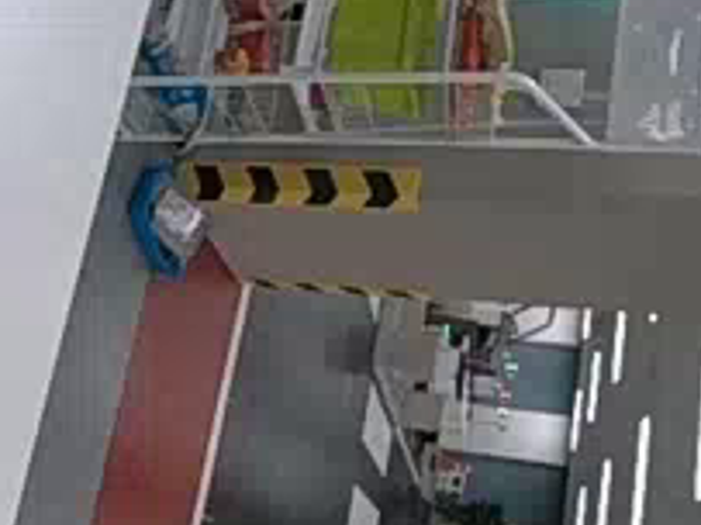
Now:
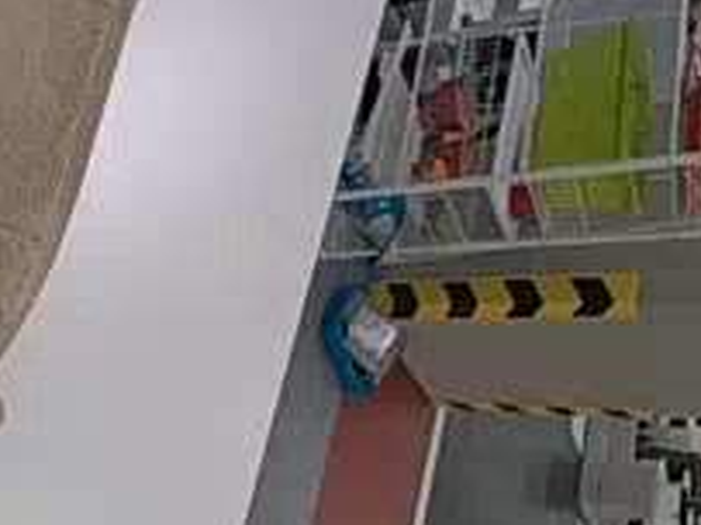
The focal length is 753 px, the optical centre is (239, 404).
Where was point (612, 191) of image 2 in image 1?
[396, 97]
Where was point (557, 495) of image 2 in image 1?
[354, 360]
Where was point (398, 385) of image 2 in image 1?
[205, 264]
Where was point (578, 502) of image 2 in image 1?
[372, 366]
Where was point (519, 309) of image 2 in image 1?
[316, 197]
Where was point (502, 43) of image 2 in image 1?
out of view
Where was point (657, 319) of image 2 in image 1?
[434, 213]
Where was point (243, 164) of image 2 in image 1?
[17, 154]
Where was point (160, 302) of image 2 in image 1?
out of view
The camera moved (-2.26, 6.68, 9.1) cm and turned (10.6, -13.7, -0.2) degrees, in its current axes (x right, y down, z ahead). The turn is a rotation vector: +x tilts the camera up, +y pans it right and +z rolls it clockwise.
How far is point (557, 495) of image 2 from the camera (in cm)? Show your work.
Same point in image 1: (354, 360)
Lens distortion: small
Corrected for the turn = (354, 360) rotated by (-10.6, 13.7, 0.2) degrees = (551, 503)
Parallax in y = 503 - 495 = 8 px, too small to triangulate
Depth ~ 541.7 cm
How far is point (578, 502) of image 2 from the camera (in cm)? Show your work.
Same point in image 1: (372, 366)
Lens distortion: small
Corrected for the turn = (372, 366) rotated by (-10.6, 13.7, 0.2) degrees = (572, 510)
Parallax in y = 510 - 502 = 8 px, too small to triangulate
Depth ~ 615.4 cm
